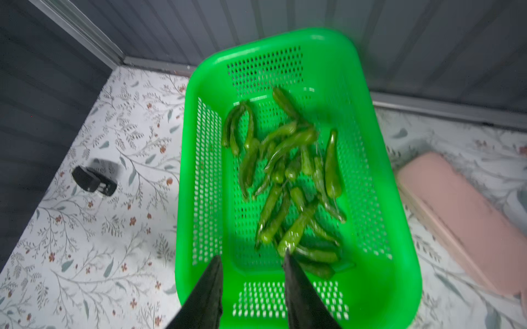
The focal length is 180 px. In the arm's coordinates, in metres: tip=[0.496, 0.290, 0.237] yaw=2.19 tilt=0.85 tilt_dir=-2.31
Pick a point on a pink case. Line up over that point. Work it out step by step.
Pink case: at (456, 217)
Spot straight below the gripper: (286, 247)
Gap right in the picture ≈ 0.215 m
Gap up in the picture ≈ 0.037 m
Picture right, in the arm's axes = (cos(yaw), sin(yaw)) = (cos(2.19), sin(2.19)) = (-0.580, 0.814)
Picture up, in the arm's axes = (-sin(yaw), cos(yaw)) = (-0.814, -0.580)
Move = gap right * picture right + gap up * picture up = 0.215 * (-0.580, 0.814) + 0.037 * (-0.814, -0.580) = (-0.155, 0.154) m
Target = tip + move = (0.496, 0.290) + (-0.155, 0.154) = (0.341, 0.444) m
Length of the move = sqrt((-0.155)^2 + 0.154^2) = 0.218 m
Lined up before the move (within 0.02 m)? 0.218 >= 0.02, so no
